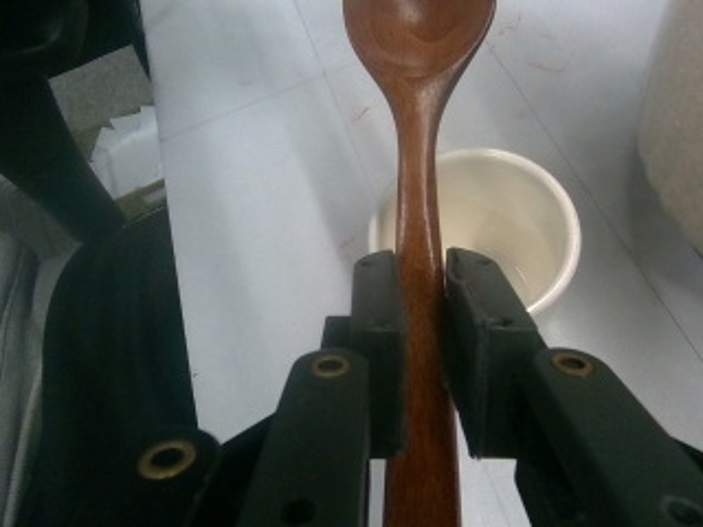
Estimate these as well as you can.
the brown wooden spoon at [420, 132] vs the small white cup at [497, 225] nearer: the brown wooden spoon
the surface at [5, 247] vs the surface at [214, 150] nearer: the surface at [214, 150]
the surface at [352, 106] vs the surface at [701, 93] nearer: the surface at [701, 93]
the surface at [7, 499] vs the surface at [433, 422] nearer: the surface at [433, 422]
